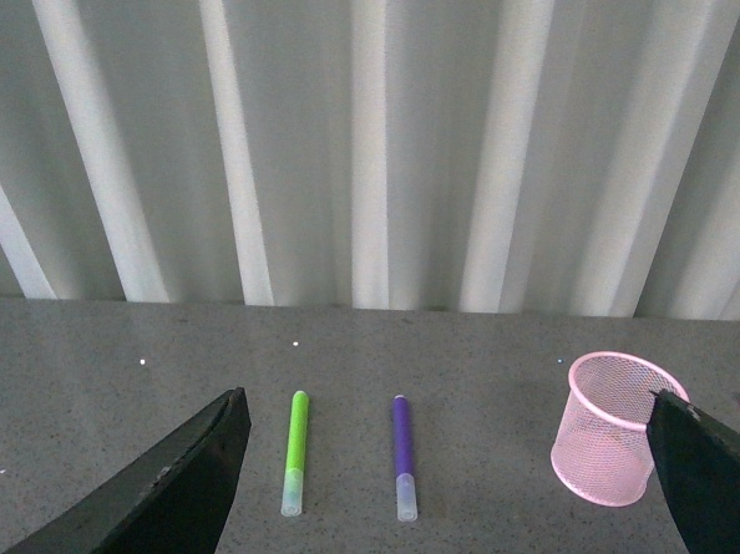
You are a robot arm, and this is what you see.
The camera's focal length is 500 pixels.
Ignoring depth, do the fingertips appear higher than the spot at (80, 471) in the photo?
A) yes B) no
A)
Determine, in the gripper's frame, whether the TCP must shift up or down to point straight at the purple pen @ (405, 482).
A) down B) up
A)
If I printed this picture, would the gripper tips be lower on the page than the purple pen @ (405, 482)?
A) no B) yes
A)
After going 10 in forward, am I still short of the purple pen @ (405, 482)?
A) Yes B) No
B)
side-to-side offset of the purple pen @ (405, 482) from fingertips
left: 0.1 in
